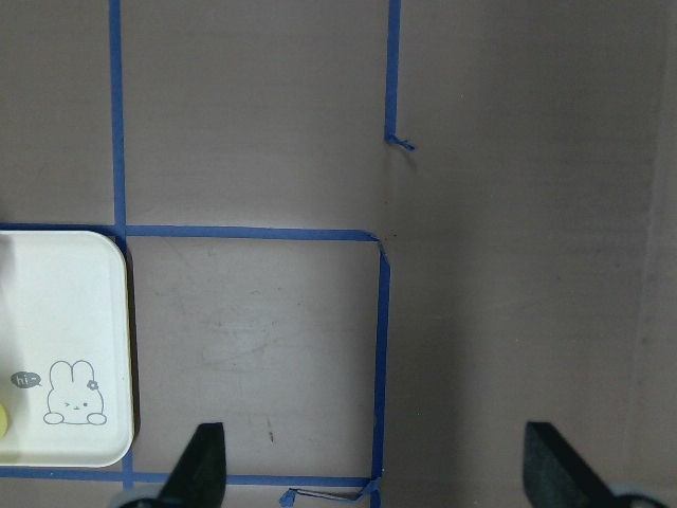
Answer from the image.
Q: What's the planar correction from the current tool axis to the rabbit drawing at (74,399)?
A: left 267 millimeters and down 112 millimeters
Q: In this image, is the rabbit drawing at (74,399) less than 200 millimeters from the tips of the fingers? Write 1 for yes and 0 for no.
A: 0
